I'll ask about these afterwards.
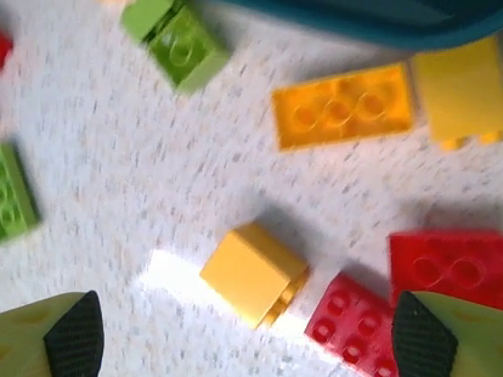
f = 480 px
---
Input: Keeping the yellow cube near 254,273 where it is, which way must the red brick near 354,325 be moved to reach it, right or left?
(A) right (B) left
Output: (B) left
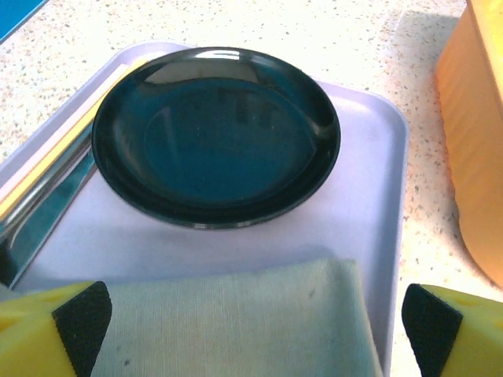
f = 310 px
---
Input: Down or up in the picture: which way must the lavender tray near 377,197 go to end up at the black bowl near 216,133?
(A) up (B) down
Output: (A) up
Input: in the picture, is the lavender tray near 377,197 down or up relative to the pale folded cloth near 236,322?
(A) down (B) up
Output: (B) up
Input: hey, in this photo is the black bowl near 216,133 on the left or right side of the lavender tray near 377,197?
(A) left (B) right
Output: (A) left
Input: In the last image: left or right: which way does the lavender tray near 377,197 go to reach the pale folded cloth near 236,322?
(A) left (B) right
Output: (A) left
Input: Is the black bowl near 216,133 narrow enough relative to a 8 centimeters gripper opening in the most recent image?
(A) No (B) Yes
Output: (A) No
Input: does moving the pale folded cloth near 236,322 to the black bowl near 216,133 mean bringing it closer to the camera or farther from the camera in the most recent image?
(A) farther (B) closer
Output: (A) farther
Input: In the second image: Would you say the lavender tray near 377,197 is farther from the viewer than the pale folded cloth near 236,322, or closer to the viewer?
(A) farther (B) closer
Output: (A) farther
